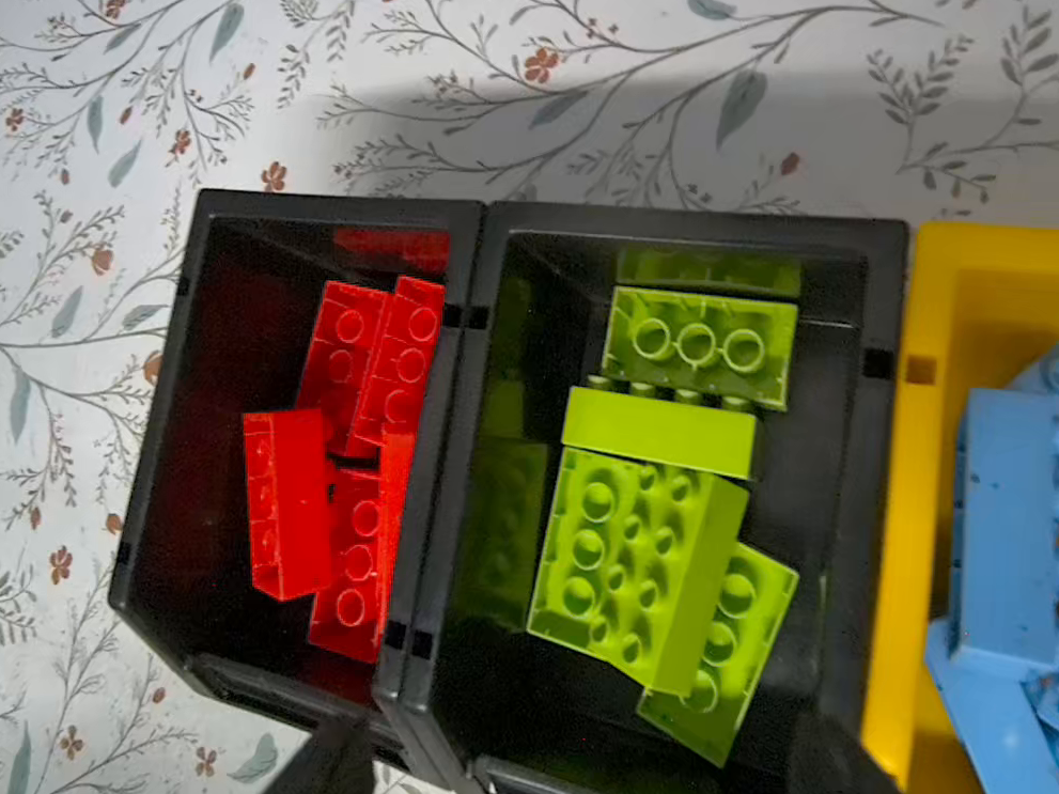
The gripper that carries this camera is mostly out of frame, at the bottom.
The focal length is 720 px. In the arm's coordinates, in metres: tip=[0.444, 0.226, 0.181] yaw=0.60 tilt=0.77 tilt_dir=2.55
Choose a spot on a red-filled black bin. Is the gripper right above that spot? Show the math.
Red-filled black bin: at (326, 211)
Spot straight below the gripper: (752, 628)
Gap right in the picture ≈ -0.126 m
Gap up in the picture ≈ 0.125 m
Picture right, in the arm's axes = (cos(yaw), sin(yaw)) = (cos(0.60), sin(0.60)) = (0.825, 0.565)
Picture up, in the arm's axes = (-sin(yaw), cos(yaw)) = (-0.565, 0.825)
Move = gap right × picture right + gap up × picture up = -0.126 × (0.825, 0.565) + 0.125 × (-0.565, 0.825) = (-0.175, 0.032) m
New position = tip + move = (0.444, 0.226) + (-0.175, 0.032) = (0.269, 0.258) m
Length of the move = √((-0.175)² + 0.032²) = 0.178 m
Lined up (within 0.02 m)? 0.178 ≥ 0.02, so no
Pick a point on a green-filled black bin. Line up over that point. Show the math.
Green-filled black bin: at (694, 226)
Spot straight below the gripper: (752, 628)
Gap right in the picture ≈ -0.002 m
Gap up in the picture ≈ 0.104 m
Picture right, in the arm's axes = (cos(yaw), sin(yaw)) = (cos(0.60), sin(0.60)) = (0.825, 0.565)
Picture up, in the arm's axes = (-sin(yaw), cos(yaw)) = (-0.565, 0.825)
Move = gap right × picture right + gap up × picture up = -0.002 × (0.825, 0.565) + 0.104 × (-0.565, 0.825) = (-0.060, 0.085) m
New position = tip + move = (0.444, 0.226) + (-0.060, 0.085) = (0.384, 0.311) m
Length of the move = √((-0.060)² + 0.085²) = 0.104 m
Already lined up (within 0.02 m)? 0.104 ≥ 0.02, so no
